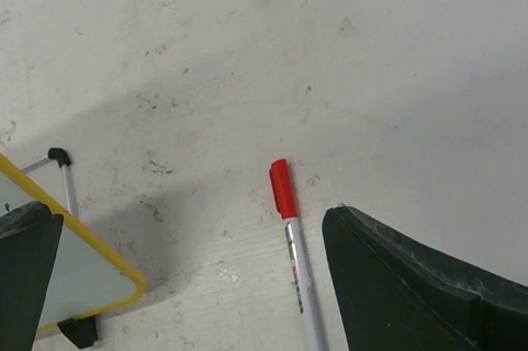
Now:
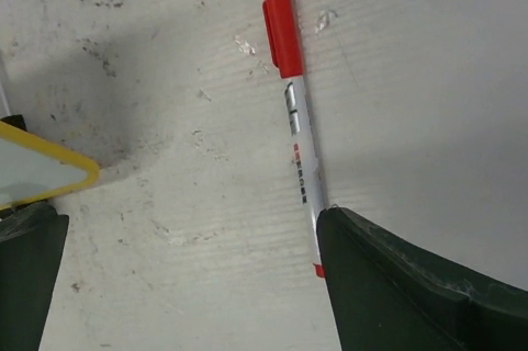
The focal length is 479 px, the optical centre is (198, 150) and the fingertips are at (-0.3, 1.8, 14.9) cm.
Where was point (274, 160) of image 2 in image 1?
[278, 283]
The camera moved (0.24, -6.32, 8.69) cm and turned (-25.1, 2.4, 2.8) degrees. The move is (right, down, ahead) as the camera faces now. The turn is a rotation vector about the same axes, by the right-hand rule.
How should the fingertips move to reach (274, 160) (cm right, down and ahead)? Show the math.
Match in image 1: (278, 283)
Lens distortion: small
Corrected for the turn = (278, 283) rotated by (25.1, -2.4, -2.8) degrees = (257, 66)
Parallax in y = 66 - 160 = -94 px
Pixels from centre = 66 - 150 = -84 px
Depth = (focal length × move down - pixels from centre × move ahead) / parallax = (479 × (-6.32) - (-84) × 8.69) / (-94) = (-3027.28 - (-729.96)) / (-94) = -2297.32 / (-94) = 24.4 cm
Right of the camera = (x - centre x) × depth / focal length = (274 - 198) × 24.4 / 479 = 3.9 cm
Down from the camera = (y - centre y) × depth / focal length = (160 - 150) × 24.4 / 479 = 0.5 cm
From the fingertips = (right, down, depth) - fingertips = (3.9, 0.5, 24.4) - (-0.3, 1.8, 14.9) = (4.2, -1.3, 9.5) cm
Would closing now pinch that exact spot? no
